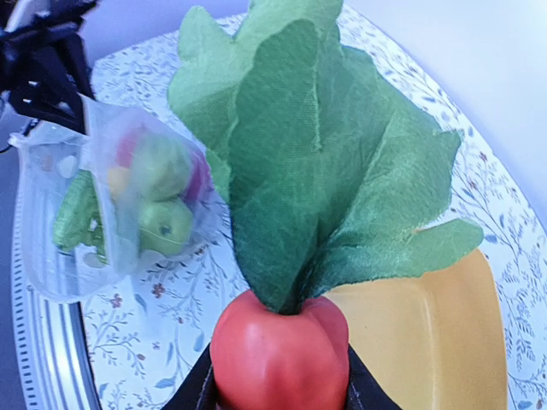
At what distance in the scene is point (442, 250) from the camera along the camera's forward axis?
0.07m

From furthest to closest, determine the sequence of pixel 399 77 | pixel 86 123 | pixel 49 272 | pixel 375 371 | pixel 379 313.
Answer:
pixel 399 77, pixel 379 313, pixel 375 371, pixel 49 272, pixel 86 123

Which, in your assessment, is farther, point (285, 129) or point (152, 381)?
point (152, 381)

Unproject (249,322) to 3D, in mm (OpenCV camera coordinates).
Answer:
(-6, 29, 68)

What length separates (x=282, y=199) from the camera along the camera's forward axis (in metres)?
0.06

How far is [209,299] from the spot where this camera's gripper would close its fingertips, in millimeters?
253

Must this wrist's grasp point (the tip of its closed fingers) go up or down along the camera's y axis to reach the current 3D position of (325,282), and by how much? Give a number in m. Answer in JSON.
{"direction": "up", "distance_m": 0.032}

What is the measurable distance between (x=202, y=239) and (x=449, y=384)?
1.147ft

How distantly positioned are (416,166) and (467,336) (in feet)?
0.89

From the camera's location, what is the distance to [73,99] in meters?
0.17

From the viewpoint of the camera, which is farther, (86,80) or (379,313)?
(379,313)

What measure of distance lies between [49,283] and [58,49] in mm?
209

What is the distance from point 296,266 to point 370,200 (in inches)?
0.94

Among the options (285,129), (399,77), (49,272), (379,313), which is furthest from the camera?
(399,77)

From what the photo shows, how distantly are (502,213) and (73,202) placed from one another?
56.7 centimetres

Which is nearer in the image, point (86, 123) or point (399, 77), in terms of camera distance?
point (86, 123)

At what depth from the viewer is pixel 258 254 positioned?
65 mm

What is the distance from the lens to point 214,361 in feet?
0.23

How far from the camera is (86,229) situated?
245 mm

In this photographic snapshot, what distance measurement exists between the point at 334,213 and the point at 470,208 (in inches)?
16.11

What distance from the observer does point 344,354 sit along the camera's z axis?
0.07 meters

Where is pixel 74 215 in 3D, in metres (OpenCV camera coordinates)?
(-0.192, 0.012, 0.234)

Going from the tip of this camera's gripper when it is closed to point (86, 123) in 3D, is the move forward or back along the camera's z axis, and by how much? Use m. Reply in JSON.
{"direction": "forward", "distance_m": 0.090}

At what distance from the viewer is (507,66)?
0.33 metres

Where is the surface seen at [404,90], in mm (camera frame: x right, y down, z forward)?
(247, -215, 489)

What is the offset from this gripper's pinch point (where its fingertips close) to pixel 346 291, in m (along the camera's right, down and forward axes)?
(0.083, 0.051, 0.231)

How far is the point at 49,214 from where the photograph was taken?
0.22 metres
